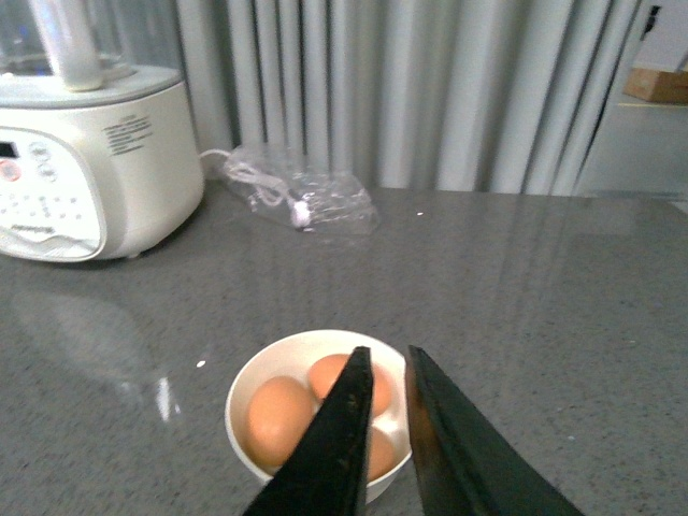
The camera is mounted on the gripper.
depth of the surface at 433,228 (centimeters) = 55
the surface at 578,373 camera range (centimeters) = 34
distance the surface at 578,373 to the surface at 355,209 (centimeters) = 30
